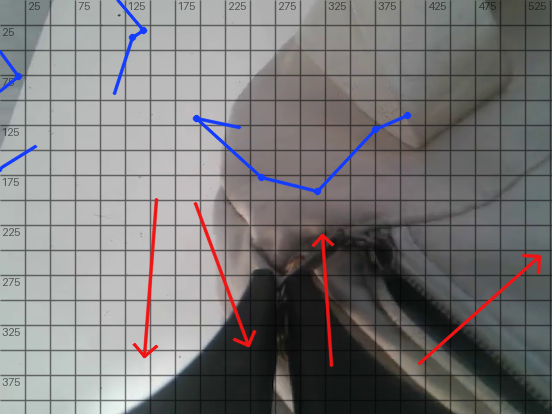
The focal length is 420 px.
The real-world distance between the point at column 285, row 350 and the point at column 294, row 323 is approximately 0.022 meters.
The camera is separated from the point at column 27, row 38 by 0.429 meters.
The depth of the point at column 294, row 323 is 0.090 meters.
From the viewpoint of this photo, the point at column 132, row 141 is 0.369 meters away.
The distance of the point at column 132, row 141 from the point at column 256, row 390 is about 0.334 meters.
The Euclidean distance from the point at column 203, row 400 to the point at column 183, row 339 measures 0.337 meters.
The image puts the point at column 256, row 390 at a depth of 0.065 meters.
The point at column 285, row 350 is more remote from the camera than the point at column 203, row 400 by 0.047 meters.
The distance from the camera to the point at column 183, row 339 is 0.375 meters.
